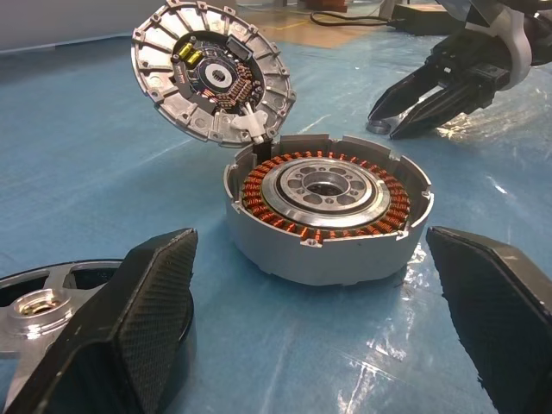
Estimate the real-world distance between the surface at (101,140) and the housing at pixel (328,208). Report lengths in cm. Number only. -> 20.5
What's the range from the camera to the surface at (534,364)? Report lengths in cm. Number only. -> 6.1
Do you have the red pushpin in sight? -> No
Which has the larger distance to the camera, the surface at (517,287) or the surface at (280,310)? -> surface at (280,310)
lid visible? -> Yes
